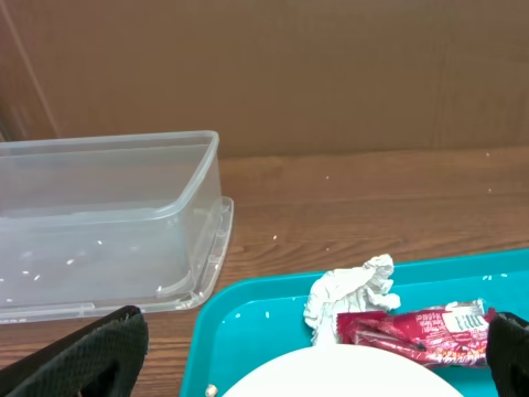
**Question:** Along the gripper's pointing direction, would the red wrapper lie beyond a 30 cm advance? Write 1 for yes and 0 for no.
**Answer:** 0

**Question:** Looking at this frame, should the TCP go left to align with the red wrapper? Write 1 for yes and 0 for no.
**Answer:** 0

